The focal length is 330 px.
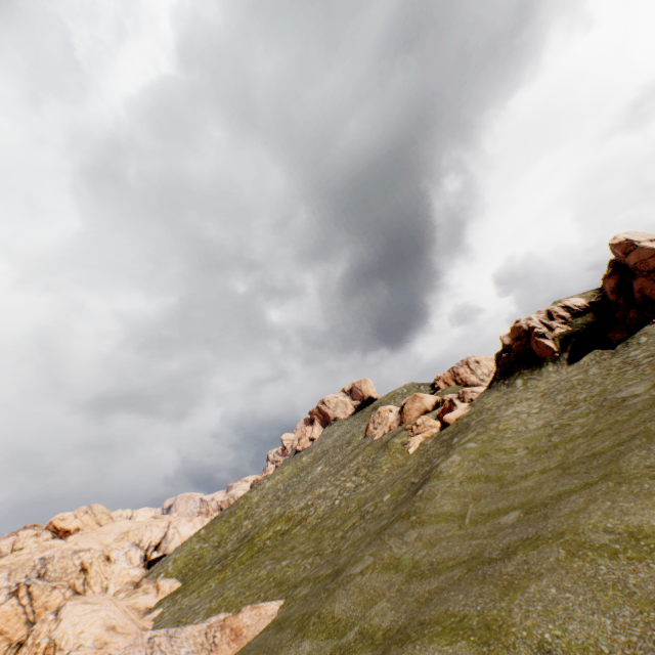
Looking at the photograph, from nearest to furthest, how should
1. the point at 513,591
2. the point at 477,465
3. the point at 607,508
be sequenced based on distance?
1. the point at 513,591
2. the point at 607,508
3. the point at 477,465

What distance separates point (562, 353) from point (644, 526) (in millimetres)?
27822

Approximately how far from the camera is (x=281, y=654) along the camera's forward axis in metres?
10.3

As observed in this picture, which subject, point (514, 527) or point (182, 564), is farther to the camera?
point (182, 564)

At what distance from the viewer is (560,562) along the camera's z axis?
21.0ft

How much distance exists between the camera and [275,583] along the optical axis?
23.2 m

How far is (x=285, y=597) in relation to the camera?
18.7 meters

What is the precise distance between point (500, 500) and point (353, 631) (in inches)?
286

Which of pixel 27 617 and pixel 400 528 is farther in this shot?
pixel 27 617

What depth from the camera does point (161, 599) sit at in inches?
1861

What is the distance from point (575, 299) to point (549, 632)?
37.3 meters

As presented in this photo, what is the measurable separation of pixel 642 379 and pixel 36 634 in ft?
153

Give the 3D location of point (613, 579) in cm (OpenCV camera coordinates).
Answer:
(480, 424, 550)

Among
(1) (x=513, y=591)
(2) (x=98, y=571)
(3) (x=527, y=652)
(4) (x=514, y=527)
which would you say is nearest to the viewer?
(3) (x=527, y=652)

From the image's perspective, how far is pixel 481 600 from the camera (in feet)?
21.7

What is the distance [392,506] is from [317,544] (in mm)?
8300

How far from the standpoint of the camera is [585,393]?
2072 cm

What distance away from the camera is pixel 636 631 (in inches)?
177

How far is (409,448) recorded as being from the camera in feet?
166

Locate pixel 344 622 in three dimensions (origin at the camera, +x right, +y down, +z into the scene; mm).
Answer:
(525, 9178, 10180)

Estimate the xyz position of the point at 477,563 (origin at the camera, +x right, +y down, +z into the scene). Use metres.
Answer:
(3.98, 6.26, 8.70)

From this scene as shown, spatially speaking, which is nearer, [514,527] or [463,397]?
[514,527]

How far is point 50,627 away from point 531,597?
128 feet
